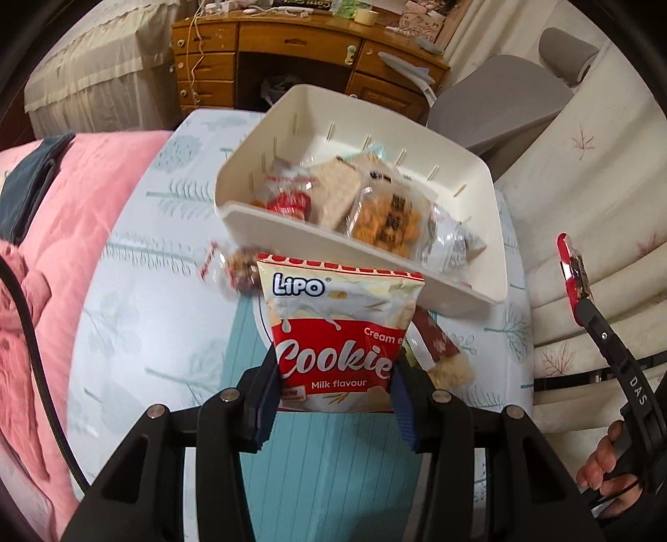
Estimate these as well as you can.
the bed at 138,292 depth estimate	9.0 in
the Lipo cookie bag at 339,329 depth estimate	3.7 in
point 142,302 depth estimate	9.0 in
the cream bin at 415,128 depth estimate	12.3 in
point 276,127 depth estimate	11.4 in
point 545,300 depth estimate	12.9 in
